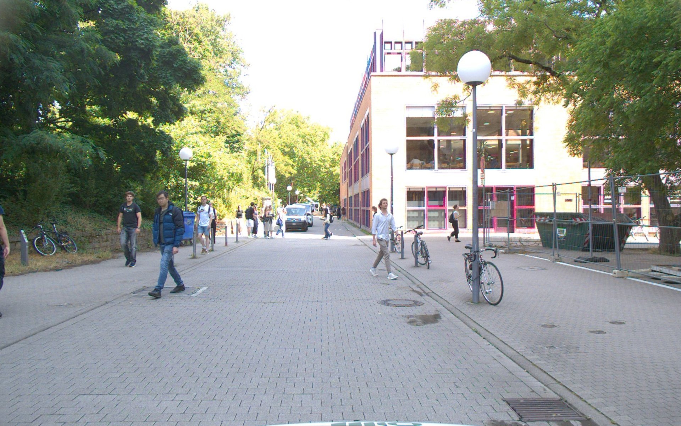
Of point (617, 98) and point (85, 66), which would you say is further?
point (85, 66)

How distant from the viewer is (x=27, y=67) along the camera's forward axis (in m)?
14.0

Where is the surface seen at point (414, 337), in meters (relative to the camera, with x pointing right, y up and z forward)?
(0.85, -1.52, 7.14)

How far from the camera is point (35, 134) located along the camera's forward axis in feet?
52.9

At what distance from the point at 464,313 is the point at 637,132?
6.24 meters

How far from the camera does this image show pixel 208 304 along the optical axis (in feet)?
31.4

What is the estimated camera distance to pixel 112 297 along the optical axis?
9.93m

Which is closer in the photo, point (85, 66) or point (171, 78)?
point (85, 66)

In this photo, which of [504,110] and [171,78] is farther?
[504,110]

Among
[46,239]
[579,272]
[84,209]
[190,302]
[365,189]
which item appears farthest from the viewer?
[365,189]

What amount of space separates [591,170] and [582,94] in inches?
80.6

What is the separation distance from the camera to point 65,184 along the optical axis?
57.6ft

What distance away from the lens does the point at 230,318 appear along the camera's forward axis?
27.3 ft

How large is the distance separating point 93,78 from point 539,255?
49.3ft

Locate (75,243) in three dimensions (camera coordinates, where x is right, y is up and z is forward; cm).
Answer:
(-806, -96, 1705)

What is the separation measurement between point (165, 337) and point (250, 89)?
179 ft

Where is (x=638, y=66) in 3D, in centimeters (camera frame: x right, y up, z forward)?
(553, 257, 1081)

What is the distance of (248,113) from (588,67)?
6191cm

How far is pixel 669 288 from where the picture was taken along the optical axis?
10206mm

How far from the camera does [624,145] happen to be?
39.0 feet

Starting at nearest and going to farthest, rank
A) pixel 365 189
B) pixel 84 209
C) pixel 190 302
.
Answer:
1. pixel 190 302
2. pixel 84 209
3. pixel 365 189

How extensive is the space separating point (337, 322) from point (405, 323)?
38.2 inches

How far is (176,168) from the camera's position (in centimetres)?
3249
